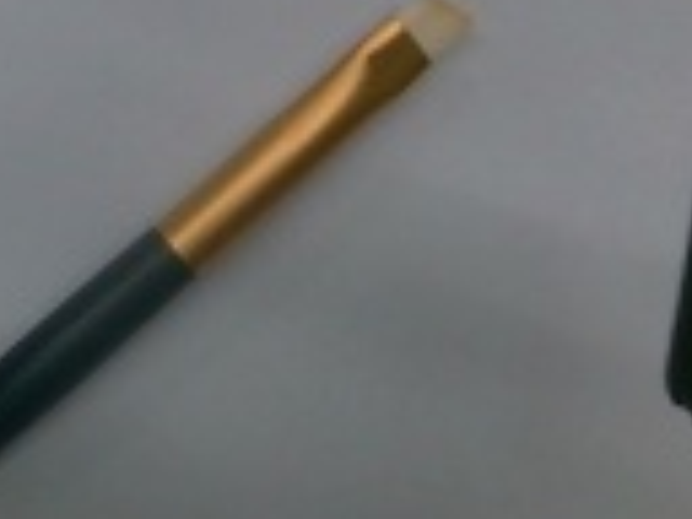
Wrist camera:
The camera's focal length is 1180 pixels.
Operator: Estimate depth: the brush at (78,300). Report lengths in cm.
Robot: 13.0 centimeters.
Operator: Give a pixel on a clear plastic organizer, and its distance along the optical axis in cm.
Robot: I don't see any clear plastic organizer in this image.
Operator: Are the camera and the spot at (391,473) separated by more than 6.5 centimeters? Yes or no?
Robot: yes
